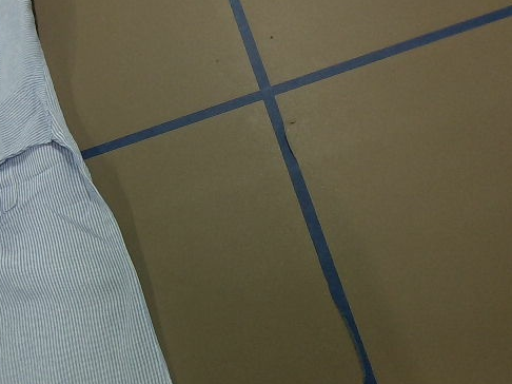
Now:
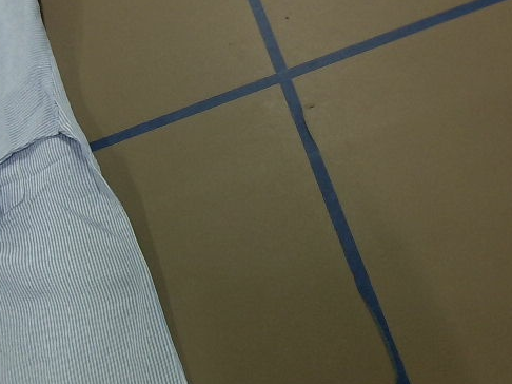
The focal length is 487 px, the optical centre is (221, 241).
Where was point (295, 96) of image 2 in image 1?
[277, 112]
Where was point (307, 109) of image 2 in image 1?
[288, 124]
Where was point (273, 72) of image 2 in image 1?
[257, 88]
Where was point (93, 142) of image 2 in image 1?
[84, 151]
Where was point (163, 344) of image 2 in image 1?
[149, 344]
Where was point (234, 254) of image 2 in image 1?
[217, 261]
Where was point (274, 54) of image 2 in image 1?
[258, 72]
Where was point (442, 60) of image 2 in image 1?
[414, 83]
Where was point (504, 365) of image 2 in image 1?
[462, 366]
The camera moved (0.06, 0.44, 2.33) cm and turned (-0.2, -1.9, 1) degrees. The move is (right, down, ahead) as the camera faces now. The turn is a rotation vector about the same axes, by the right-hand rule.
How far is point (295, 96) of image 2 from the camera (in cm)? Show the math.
In image 1: (277, 112)
Lens distortion: small
Without the rotation = (277, 112) rotated by (0.2, 1.9, -1) degrees = (291, 109)
Parallax in y = 109 - 96 = 13 px
Pixels from centre = 109 - 241 = -132 px
Depth = (focal length · move down - pixels from centre · move ahead) / parallax = (487 · 0.44 - (-132) · 2.33) / 13 = (214.28 - (-307.56)) / 13 = 521.84 / 13 = 40.1 cm
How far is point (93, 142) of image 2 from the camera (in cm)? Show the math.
In image 1: (84, 151)
Lens distortion: small
Without the rotation = (84, 151) rotated by (0.2, 1.9, -1) degrees = (100, 152)
Parallax in y = 152 - 142 = 10 px
Pixels from centre = 152 - 241 = -89 px
Depth = (focal length · move down - pixels from centre · move ahead) / parallax = (487 · 0.44 - (-89) · 2.33) / 10 = (214.28 - (-207.37)) / 10 = 421.65 / 10 = 42.2 cm
